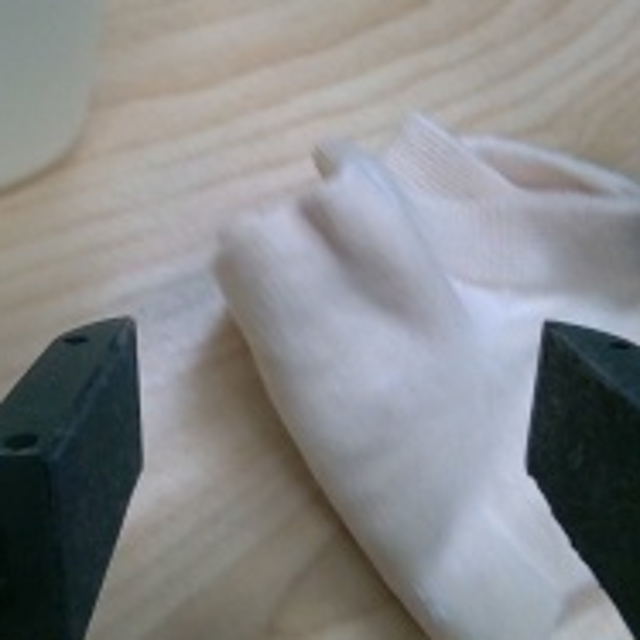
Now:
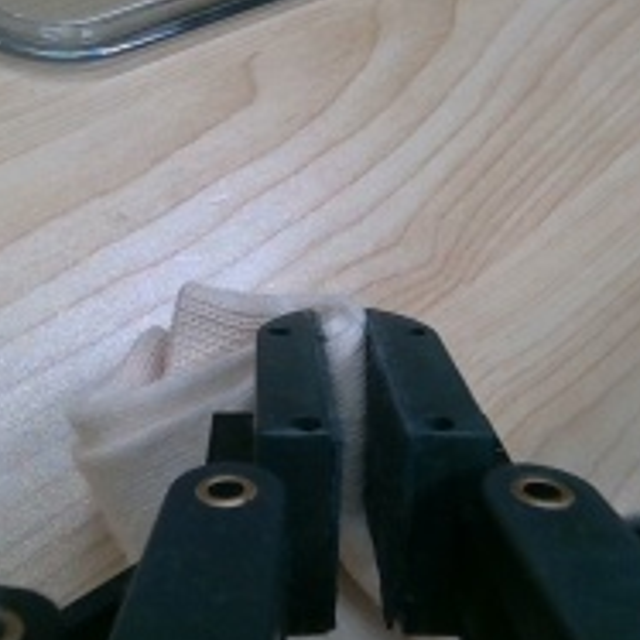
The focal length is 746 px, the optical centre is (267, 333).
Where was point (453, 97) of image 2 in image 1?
[599, 25]
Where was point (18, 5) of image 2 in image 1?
out of view
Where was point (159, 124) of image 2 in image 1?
[349, 10]
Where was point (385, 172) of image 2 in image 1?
[538, 73]
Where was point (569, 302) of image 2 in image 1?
out of view
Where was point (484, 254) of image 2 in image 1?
[624, 148]
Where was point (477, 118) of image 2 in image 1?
[620, 43]
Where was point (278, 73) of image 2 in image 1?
out of view
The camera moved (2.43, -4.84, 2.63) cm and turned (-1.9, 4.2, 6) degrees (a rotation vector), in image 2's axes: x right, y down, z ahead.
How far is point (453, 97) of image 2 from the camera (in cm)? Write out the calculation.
Match in image 1: (599, 25)
Lens distortion: small
Without the rotation = (599, 25) rotated by (1.9, -4.2, -6) degrees = (506, -25)
Disparity in y = -25 − 97 = -122 px
Pixels from centre = -25 − 333 = -358 px
Depth = (focal length × move down − pixels from centre × move ahead) / disparity = (746 × (-4.84) − (-358) × 2.63) / (-122) = (-3610.64 − (-941.54)) / (-122) = -2669.1 / (-122) = 21.9 cm
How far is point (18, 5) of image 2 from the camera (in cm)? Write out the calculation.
Match in image 1: out of view, so can't triangulate
Estimated depth ≈ 18.7 cm
